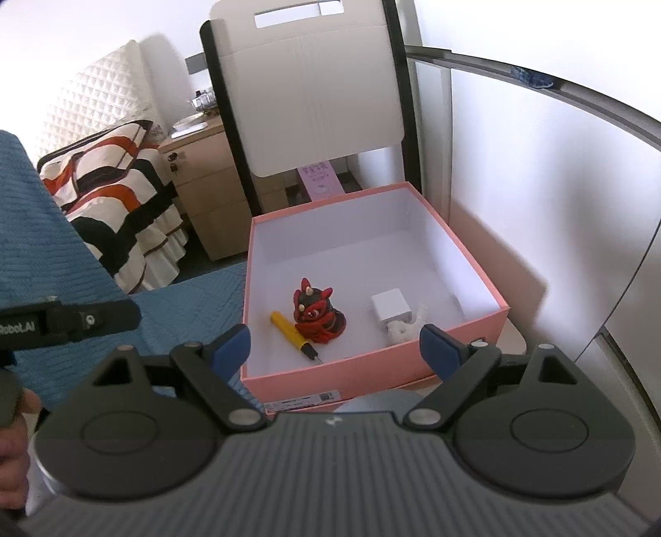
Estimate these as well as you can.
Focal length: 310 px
### Estimate, in the real 3D scene, the distance from the surface at <219, 83> to the surface at <210, 172>. Use centimetres.
roughly 66.4 cm

### Which is the more distant of the surface at <557, 331> and the surface at <210, 172>?
the surface at <210, 172>

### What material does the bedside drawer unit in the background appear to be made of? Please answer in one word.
Wood

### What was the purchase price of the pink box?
The price of the box cannot be determined from the photo.

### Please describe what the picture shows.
A gripper is positioned in front of an open pink box holding a few small items, with a chair, a drawer unit and bedding visible in a bedroom behind it.

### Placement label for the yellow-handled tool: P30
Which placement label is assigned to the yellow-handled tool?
The yellow-handled tool is assigned the label P30.

### From the red figurine at <316, 316>, how far is the surface at <557, 331>? Use centimetres.
roughly 33.1 cm

### Quick one: the surface at <219, 83> or the surface at <427, 245>, which is farther out from the camera?
the surface at <427, 245>

